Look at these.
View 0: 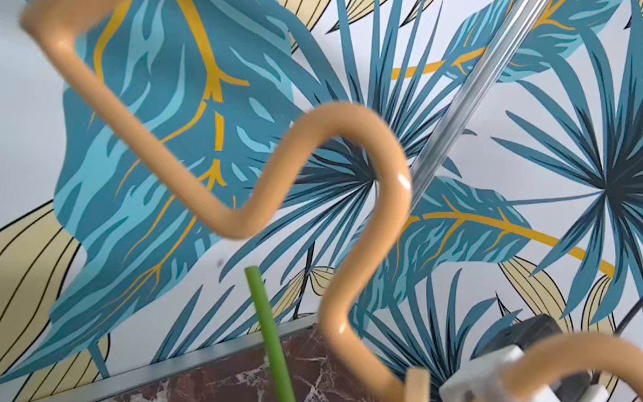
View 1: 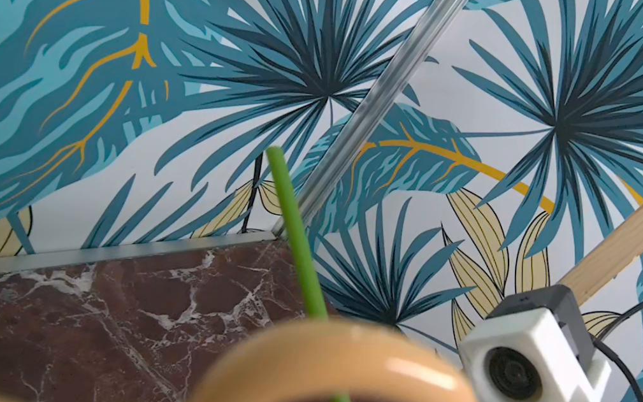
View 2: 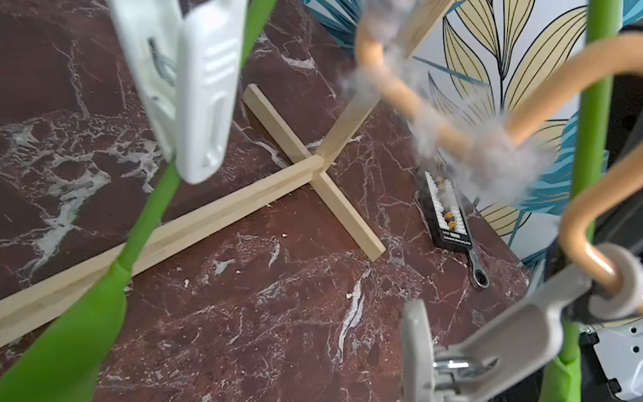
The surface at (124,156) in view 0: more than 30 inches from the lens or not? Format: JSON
{"result": false}
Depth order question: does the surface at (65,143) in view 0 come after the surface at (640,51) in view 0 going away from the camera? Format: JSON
{"result": false}
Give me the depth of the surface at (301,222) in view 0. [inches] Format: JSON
{"result_in": 24.1}
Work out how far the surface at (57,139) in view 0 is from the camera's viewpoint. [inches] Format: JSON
{"result_in": 13.1}
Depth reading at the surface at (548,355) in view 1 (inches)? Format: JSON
{"result_in": 5.2}
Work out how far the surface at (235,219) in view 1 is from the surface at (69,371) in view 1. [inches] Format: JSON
{"result_in": 13.8}
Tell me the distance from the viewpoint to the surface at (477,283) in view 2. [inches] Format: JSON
{"result_in": 24.6}
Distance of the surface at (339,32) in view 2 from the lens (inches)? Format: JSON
{"result_in": 34.2}
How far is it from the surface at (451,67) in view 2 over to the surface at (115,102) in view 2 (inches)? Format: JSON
{"result_in": 20.8}
